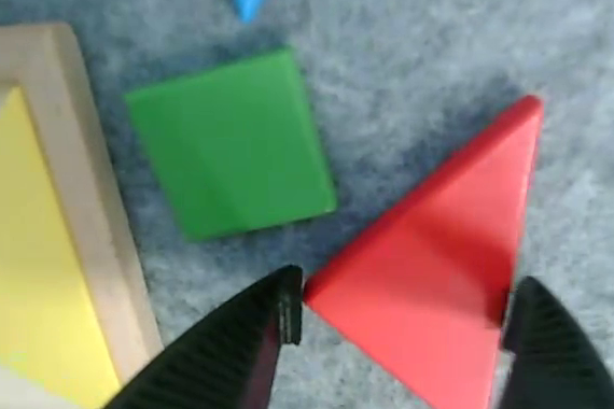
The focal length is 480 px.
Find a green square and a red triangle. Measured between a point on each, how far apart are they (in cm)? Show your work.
Green square: pixel (227, 132), depth ≈ 9.9 cm
Red triangle: pixel (417, 292), depth ≈ 11.4 cm
Gap across the image ≈ 5.5 cm
Depth gap = 11.4 - 9.9 = 1.5 cm
Total distance = √(gap across the image² + depth gap²) = √(5.5² + 1.5²) = 5.7 cm
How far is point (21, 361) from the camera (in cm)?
12.5
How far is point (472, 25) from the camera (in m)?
0.099
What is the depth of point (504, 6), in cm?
9.7
